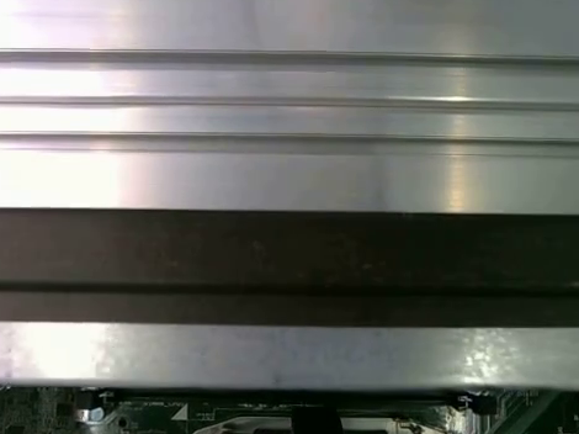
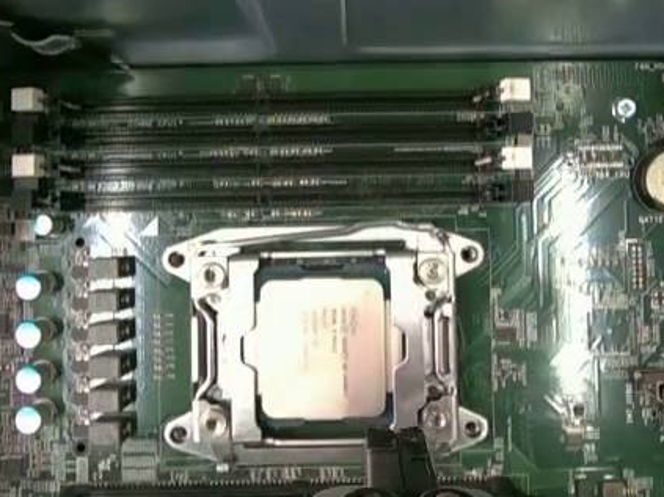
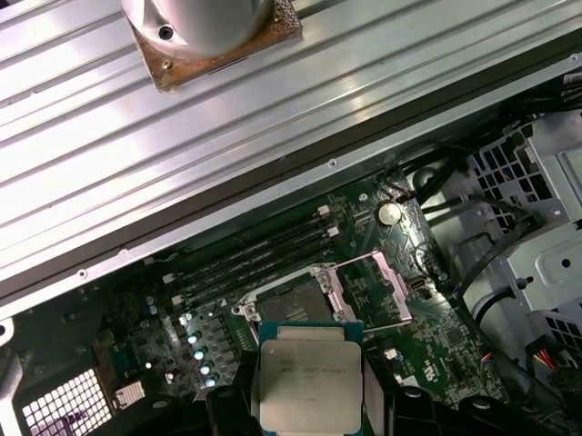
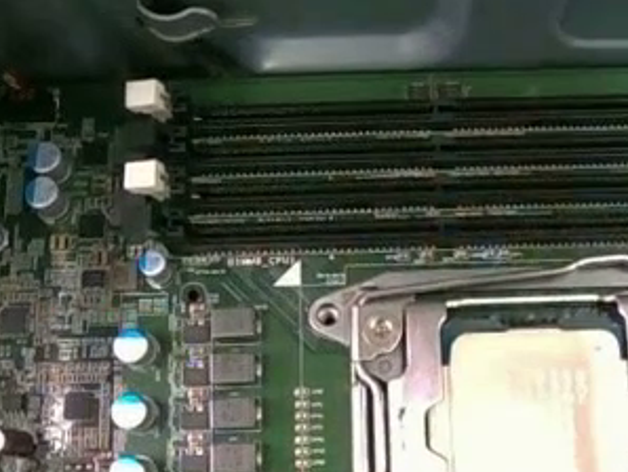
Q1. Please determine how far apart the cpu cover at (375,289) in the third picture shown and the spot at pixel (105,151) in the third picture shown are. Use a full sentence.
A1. The distance from the cpu cover at (375,289) in the third picture shown to the spot at pixel (105,151) in the third picture shown is 0.30m.

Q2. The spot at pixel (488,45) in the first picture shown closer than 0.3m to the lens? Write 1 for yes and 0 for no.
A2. 1

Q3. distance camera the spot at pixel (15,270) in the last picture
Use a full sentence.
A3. The spot at pixel (15,270) in the last picture sits 0.21m from the camera.

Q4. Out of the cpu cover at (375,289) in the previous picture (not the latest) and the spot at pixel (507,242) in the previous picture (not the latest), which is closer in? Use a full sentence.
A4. Of the two, the cpu cover at (375,289) in the previous picture (not the latest) and the spot at pixel (507,242) in the previous picture (not the latest), the one nearest the camera is the spot at pixel (507,242) in the previous picture (not the latest).

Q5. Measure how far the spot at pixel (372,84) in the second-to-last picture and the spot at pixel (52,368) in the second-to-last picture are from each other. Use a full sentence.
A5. As the crow flies, the spot at pixel (372,84) in the second-to-last picture to the spot at pixel (52,368) in the second-to-last picture is 0.36m.

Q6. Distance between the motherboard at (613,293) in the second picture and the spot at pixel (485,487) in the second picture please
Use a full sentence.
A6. As the crow flies, the motherboard at (613,293) in the second picture to the spot at pixel (485,487) in the second picture is 0.07m.

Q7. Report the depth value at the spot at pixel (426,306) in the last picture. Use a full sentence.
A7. Judging by eye, the spot at pixel (426,306) in the last picture is 0.19m from the camera.

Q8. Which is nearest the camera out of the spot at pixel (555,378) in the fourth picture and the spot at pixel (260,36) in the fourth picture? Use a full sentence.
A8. The spot at pixel (555,378) in the fourth picture and the spot at pixel (260,36) in the fourth picture differ in depth, and the closer of them is the spot at pixel (555,378) in the fourth picture.

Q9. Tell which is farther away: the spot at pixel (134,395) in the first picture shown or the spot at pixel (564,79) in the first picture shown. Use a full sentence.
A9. When the spot at pixel (134,395) in the first picture shown and the spot at pixel (564,79) in the first picture shown are compared by camera distance, the farther is the spot at pixel (564,79) in the first picture shown.

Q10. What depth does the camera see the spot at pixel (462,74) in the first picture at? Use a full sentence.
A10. The spot at pixel (462,74) in the first picture lies at roughly 0.24m from the camera.

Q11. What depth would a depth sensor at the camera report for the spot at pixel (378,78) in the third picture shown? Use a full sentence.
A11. The camera sees the spot at pixel (378,78) in the third picture shown at a depth of 0.36m.

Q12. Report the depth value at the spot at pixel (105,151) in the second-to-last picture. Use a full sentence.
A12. The estimated depth of the spot at pixel (105,151) in the second-to-last picture from the camera is 0.36m.

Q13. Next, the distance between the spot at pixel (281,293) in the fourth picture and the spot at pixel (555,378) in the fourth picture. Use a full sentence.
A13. The 3D distance between the spot at pixel (281,293) in the fourth picture and the spot at pixel (555,378) in the fourth picture comes to 0.07m.

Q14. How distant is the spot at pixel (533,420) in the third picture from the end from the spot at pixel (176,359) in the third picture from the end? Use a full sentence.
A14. The direct distance between the spot at pixel (176,359) in the third picture from the end and the spot at pixel (533,420) in the third picture from the end works out to 0.12m.

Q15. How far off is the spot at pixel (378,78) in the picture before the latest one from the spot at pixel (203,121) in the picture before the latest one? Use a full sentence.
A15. Measured in 3D, the distance from the spot at pixel (203,121) in the picture before the latest one to the spot at pixel (378,78) in the picture before the latest one is 0.18m.

